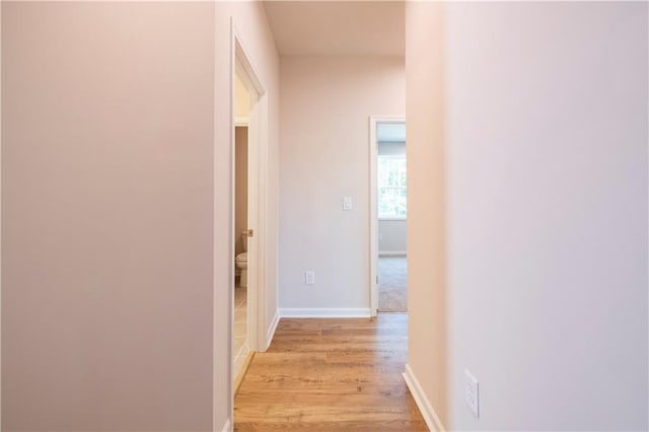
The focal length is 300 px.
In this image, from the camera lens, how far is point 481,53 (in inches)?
39.4

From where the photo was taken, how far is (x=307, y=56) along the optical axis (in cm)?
290

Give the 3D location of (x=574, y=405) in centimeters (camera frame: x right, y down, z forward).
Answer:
(55, 41, 66)

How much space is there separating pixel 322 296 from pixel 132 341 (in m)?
1.93

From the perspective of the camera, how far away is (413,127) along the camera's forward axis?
1660mm

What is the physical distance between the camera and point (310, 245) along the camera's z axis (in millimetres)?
2922

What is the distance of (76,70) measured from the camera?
3.85ft

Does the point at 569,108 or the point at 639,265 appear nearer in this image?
the point at 639,265

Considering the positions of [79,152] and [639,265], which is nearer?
[639,265]

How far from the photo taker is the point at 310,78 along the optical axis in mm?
2908

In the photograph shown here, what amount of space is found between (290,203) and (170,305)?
6.03 feet

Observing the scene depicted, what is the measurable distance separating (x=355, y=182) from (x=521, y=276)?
2.17 meters

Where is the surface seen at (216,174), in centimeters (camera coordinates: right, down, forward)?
(-43, -16, 120)

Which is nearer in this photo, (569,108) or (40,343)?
(569,108)

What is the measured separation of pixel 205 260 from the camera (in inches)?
45.4

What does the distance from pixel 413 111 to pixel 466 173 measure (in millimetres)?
700

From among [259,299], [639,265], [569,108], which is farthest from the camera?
[259,299]

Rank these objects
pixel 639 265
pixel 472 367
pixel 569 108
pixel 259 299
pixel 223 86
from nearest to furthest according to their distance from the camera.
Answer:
1. pixel 639 265
2. pixel 569 108
3. pixel 472 367
4. pixel 223 86
5. pixel 259 299

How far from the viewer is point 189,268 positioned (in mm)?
1154

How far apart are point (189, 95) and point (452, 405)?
5.32 feet

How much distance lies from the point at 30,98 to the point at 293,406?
1819 millimetres

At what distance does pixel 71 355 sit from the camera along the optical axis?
118 centimetres

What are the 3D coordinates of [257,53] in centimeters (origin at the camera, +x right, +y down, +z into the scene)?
(-45, -107, 198)
